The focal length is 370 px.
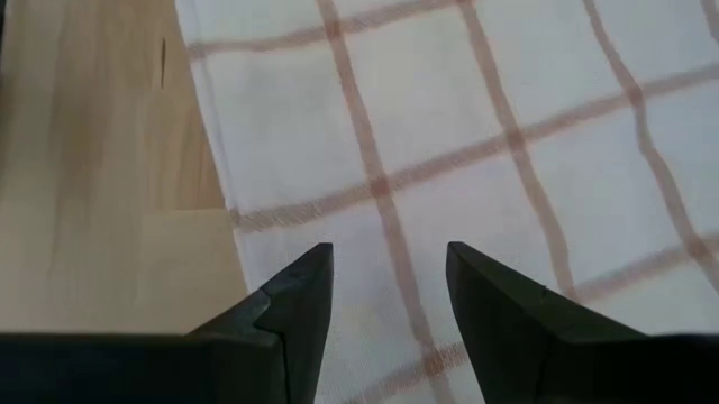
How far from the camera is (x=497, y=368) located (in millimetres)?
79

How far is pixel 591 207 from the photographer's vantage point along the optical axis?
13.9 cm

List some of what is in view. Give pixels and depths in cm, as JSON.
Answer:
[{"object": "hem", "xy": [219, 168], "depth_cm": 12.8}]

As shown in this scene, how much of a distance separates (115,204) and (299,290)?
0.088m

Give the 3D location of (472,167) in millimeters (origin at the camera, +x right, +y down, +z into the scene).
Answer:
(42, -13, 137)

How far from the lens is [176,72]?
13.3 cm

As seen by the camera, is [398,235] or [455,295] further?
[398,235]

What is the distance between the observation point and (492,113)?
142 mm

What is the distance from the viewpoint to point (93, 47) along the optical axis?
13.2 cm

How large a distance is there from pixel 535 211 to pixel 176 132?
13.4 centimetres

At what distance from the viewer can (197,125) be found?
0.130 meters

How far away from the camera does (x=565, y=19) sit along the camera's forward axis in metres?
0.153

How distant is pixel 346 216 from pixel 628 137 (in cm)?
11.8

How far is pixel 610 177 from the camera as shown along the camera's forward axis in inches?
5.58

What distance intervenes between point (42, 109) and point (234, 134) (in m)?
0.067

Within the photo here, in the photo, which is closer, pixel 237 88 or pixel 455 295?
pixel 455 295

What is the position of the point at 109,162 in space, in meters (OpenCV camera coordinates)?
(-0.087, -0.014, 0.126)

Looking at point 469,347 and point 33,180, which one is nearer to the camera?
point 469,347
